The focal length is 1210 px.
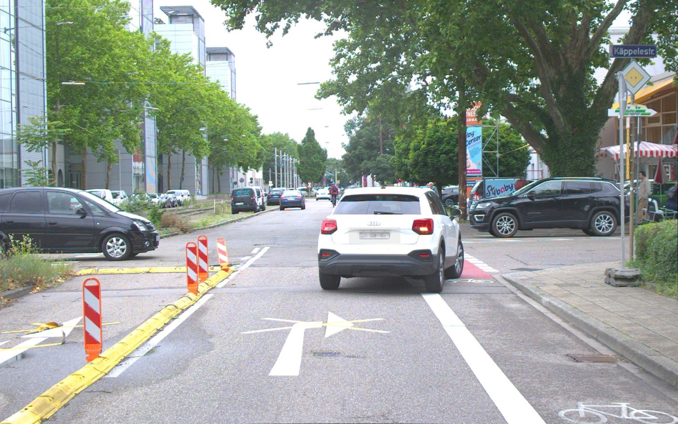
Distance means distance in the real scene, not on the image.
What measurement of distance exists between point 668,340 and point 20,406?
621cm

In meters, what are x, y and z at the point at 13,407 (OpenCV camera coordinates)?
(-2.38, 1.46, 8.90)

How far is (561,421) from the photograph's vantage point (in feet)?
26.7

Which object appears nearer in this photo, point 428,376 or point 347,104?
point 428,376

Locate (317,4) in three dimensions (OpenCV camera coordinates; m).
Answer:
(-0.57, -6.11, 36.66)

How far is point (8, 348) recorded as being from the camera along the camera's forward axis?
12.3m

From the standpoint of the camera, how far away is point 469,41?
105ft

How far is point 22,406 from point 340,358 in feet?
10.8

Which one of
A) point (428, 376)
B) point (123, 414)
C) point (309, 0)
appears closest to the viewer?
point (123, 414)

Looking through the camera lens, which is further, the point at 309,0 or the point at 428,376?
the point at 309,0

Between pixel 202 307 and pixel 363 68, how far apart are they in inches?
1046

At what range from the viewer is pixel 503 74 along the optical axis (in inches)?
1589

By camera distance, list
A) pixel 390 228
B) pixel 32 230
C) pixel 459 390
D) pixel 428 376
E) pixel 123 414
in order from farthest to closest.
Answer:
pixel 32 230 > pixel 390 228 > pixel 428 376 > pixel 459 390 > pixel 123 414

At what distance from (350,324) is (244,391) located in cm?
447

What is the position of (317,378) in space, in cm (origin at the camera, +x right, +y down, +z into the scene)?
(-16, 140, 998)

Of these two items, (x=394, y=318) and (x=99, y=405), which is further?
(x=394, y=318)

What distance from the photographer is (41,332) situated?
534 inches

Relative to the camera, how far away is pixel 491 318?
14615 mm

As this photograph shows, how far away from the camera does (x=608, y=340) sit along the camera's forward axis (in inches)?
487

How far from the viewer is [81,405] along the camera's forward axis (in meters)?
8.78

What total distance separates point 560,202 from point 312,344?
2126 cm

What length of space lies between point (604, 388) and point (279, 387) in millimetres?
2601

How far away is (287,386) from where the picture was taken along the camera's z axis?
9.59 meters
